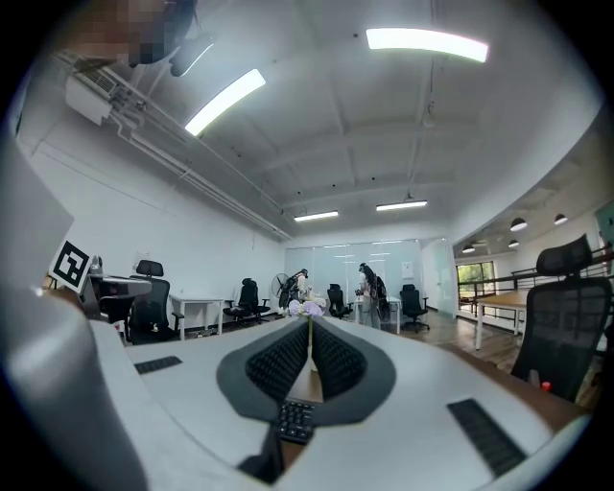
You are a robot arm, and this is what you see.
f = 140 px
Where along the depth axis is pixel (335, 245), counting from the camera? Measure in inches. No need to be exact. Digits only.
176
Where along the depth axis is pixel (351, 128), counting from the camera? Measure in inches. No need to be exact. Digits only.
84
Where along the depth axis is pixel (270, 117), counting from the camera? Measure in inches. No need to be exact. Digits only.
76
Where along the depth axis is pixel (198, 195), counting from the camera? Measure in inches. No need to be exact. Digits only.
98
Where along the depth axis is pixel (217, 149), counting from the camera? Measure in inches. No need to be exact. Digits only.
93
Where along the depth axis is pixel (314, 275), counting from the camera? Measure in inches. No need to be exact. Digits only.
174
